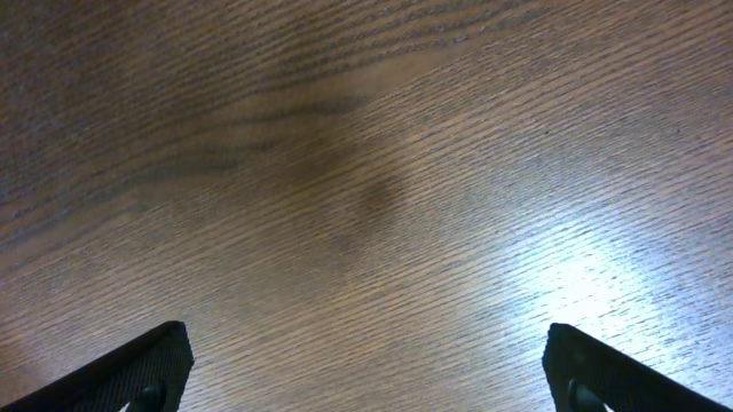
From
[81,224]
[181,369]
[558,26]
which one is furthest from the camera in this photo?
[81,224]

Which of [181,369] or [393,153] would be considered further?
[393,153]

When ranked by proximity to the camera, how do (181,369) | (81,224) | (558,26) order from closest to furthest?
(181,369), (558,26), (81,224)

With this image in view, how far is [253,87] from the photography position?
0.143 metres

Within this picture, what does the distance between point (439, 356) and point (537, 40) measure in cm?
13.3

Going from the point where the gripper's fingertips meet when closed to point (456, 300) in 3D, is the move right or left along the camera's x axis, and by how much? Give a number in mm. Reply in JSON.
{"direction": "right", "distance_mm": 40}

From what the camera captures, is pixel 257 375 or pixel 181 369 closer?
pixel 181 369

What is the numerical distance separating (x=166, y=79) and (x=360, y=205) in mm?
90

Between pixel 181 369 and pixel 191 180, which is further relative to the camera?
pixel 191 180

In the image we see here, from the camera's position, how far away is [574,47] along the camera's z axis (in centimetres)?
13.6

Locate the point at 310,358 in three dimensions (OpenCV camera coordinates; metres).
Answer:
(-0.023, 0.068, 0.164)

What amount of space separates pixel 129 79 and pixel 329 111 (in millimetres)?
80

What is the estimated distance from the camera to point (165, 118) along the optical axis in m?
0.147

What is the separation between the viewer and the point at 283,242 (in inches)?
6.09

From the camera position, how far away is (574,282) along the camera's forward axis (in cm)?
15.3

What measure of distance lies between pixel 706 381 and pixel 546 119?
0.134 meters

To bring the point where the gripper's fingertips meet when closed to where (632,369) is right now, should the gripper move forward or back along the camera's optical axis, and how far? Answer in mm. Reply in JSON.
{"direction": "back", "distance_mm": 27}

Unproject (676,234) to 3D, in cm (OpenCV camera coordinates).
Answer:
(12.6, 1.2, 14.8)

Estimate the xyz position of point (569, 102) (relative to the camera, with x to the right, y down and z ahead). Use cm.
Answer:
(7.8, -3.9, 14.0)

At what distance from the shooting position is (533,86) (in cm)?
14.0

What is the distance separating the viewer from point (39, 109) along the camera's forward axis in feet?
0.487

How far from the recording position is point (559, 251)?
15.1 centimetres

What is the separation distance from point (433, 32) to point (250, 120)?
3.05 inches

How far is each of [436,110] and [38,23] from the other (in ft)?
0.516

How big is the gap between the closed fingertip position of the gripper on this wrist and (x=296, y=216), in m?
0.070

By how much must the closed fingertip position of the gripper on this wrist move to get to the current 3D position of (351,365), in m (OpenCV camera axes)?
(-0.005, 0.037, 0.069)

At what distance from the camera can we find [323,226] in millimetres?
153
